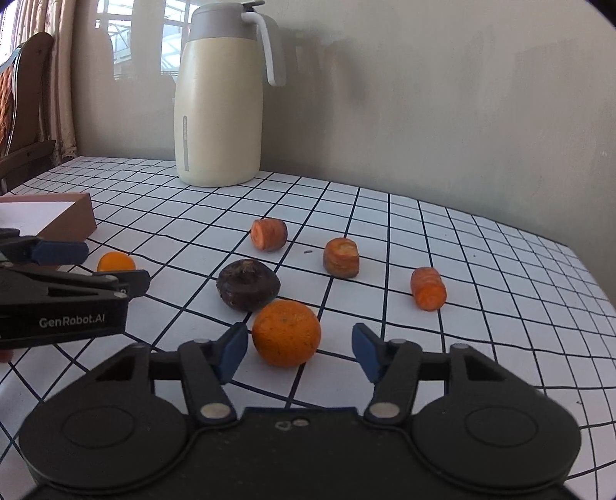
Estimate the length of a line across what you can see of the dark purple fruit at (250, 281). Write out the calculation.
True size ≈ 4.0 cm
Edge pixels: (224, 302), (268, 267)
Size in the image = √((268 - 224)² + (302 - 267)²) = 56 px
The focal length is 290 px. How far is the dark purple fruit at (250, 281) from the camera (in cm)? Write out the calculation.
Distance = focal length · true size / size in the image = 290 · 4.0 / 56 = 20.7 cm
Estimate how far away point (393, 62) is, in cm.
34.5
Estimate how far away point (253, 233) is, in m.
0.259
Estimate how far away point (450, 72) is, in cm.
32.4
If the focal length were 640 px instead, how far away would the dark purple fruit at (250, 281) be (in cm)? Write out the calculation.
Distance = focal length · true size / size in the image = 640 · 4.0 / 56 = 45.7 cm
